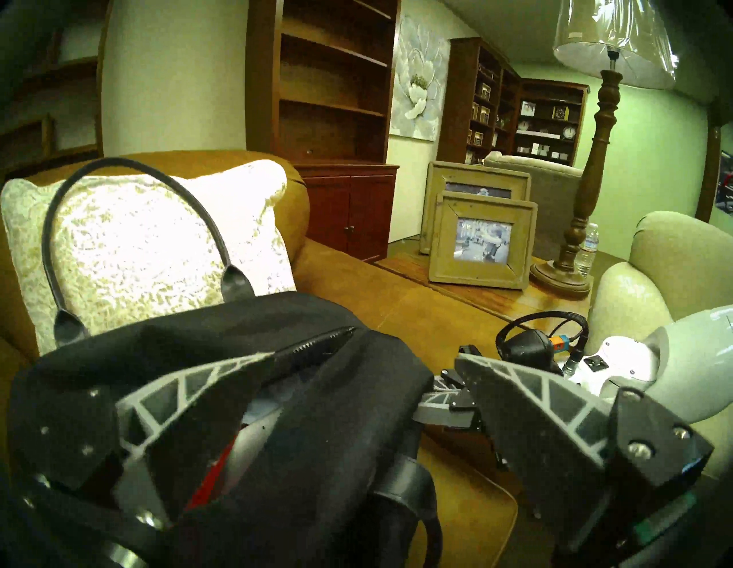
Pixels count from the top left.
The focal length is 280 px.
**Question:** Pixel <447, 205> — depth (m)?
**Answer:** I'd say 0.753 m.

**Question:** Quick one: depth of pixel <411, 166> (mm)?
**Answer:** The camera is 2764 mm from pixel <411, 166>.

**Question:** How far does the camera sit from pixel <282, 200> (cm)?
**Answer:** 67.7 cm.

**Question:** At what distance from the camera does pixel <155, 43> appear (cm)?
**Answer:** 97.0 cm, roughly.

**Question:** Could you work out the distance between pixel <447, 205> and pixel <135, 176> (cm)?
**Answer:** It comes to 69.2 cm.

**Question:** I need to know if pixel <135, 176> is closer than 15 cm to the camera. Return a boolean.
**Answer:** False

